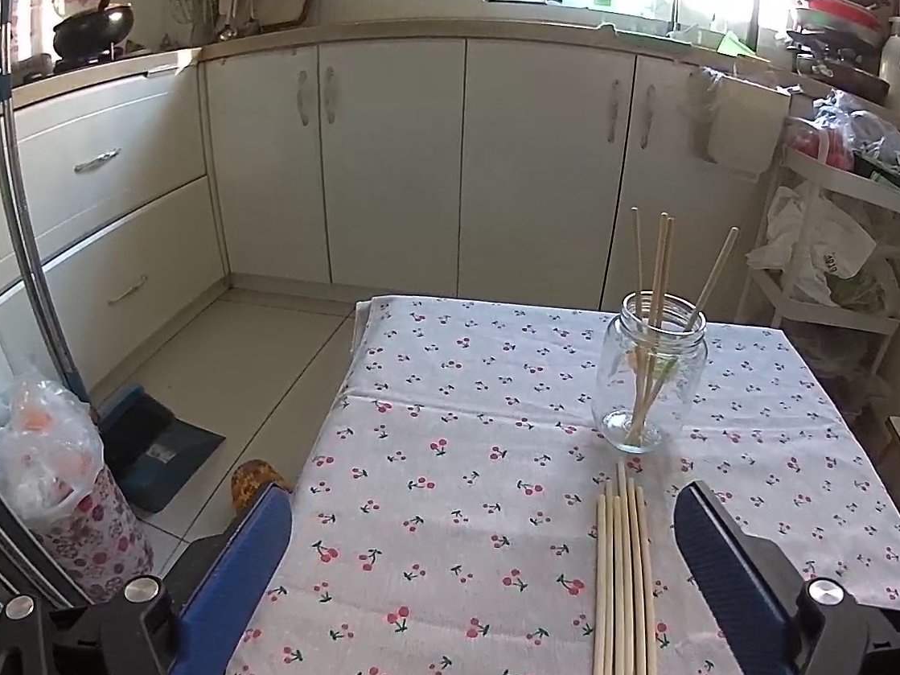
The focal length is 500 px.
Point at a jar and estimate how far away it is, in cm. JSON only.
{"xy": [651, 368], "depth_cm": 34.4}
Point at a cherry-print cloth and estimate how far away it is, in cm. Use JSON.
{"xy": [409, 670], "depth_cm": 23.2}
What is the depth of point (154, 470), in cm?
78.0
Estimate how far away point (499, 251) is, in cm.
121.5
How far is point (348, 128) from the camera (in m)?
1.10
